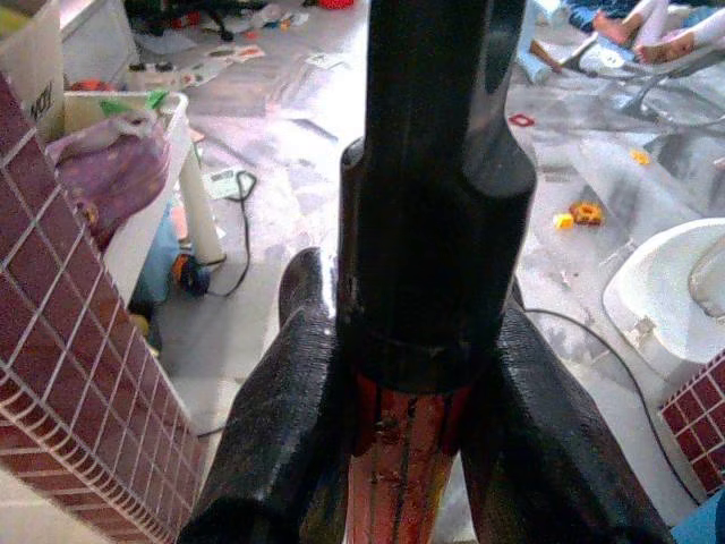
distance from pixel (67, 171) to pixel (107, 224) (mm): 90
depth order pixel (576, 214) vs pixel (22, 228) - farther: pixel (576, 214)
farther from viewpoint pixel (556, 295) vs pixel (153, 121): pixel (556, 295)
